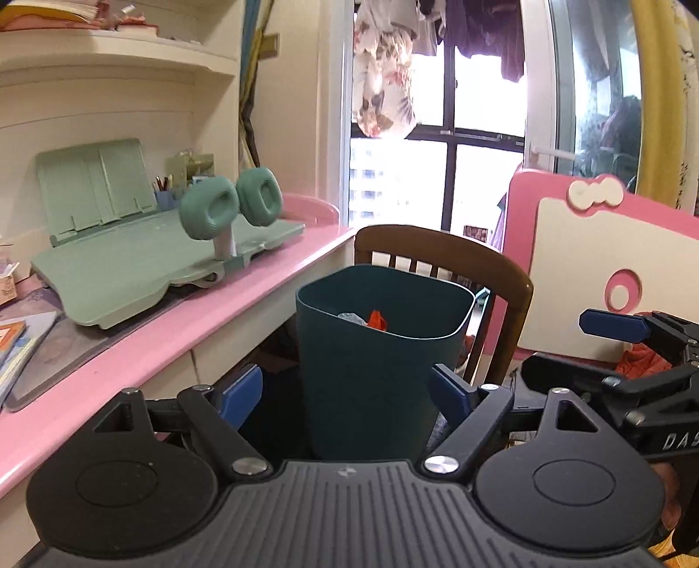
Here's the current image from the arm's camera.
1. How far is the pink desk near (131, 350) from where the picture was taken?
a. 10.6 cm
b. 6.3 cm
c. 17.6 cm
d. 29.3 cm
d
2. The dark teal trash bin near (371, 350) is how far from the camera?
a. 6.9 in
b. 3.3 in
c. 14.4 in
c
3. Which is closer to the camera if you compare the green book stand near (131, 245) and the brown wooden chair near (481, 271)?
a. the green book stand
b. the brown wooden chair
a
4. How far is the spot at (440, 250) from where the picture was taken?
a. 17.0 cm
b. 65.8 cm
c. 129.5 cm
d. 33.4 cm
b
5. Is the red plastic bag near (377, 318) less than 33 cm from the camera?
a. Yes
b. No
b
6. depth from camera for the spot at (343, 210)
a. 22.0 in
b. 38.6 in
b
